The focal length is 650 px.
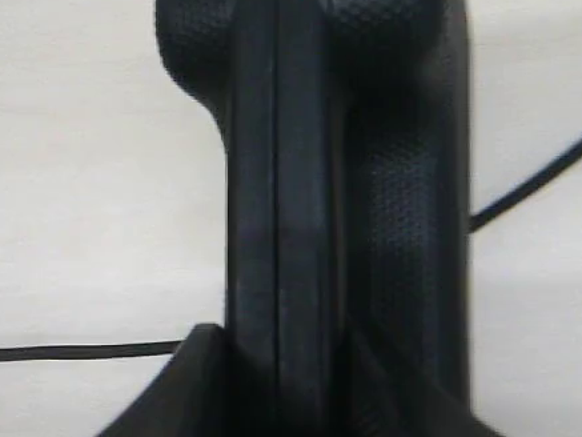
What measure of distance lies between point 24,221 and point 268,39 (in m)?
0.262

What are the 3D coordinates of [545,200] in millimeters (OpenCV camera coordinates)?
(112, -8, 297)

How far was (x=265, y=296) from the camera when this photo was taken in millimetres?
104

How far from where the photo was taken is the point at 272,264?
0.105m

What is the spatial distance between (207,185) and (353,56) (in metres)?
0.214

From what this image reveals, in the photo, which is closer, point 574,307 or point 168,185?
point 574,307

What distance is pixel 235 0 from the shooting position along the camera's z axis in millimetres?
116

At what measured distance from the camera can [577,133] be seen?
298 mm

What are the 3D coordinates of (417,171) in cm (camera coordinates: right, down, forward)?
(2.6, -1.0, 13.9)

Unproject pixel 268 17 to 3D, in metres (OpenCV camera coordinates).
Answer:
(-0.004, -0.034, 0.112)

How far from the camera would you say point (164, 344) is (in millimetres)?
316

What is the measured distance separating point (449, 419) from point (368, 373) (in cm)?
1.6

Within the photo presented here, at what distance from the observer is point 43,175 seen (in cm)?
33.6

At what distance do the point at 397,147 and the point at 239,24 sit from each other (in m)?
0.044

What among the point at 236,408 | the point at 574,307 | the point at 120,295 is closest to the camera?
the point at 236,408

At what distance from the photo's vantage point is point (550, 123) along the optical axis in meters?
0.300

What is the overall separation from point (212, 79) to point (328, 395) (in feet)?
0.203

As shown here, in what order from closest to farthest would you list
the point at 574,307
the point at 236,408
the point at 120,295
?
the point at 236,408 < the point at 574,307 < the point at 120,295

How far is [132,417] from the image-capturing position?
0.274 feet

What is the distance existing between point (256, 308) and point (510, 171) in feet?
0.739

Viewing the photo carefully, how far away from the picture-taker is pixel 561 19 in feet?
0.998

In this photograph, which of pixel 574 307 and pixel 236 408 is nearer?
pixel 236 408

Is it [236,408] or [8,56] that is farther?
[8,56]
